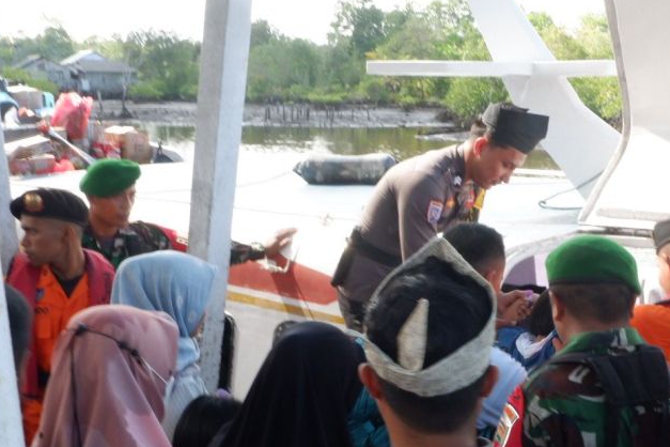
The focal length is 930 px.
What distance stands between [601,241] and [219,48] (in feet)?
6.45

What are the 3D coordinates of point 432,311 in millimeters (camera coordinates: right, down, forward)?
(149, 135, 1410)

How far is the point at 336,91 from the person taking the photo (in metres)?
44.8

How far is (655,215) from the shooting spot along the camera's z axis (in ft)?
15.2

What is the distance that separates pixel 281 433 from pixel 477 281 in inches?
28.7

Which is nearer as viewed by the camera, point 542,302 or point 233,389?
point 542,302

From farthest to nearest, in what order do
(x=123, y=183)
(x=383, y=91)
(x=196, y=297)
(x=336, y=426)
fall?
(x=383, y=91), (x=123, y=183), (x=196, y=297), (x=336, y=426)

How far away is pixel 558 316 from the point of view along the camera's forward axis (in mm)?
2294

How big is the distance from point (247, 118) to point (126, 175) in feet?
99.6

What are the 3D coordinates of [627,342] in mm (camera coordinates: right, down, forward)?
(684, 277, 2120)

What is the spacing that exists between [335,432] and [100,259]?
6.42ft

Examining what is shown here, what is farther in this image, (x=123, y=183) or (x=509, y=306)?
(x=123, y=183)

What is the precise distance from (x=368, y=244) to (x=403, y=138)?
19309mm

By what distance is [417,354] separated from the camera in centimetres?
138

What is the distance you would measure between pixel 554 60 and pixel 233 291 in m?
3.18

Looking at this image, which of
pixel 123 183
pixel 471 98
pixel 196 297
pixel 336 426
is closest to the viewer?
pixel 336 426

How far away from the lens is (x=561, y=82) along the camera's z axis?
667cm

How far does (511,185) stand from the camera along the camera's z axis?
726cm

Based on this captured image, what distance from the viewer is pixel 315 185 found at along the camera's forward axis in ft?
22.9

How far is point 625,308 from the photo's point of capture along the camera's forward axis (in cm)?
220

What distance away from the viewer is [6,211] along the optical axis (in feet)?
12.5

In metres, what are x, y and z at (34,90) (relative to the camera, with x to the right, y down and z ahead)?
(-4.99, -2.19, 16.19)
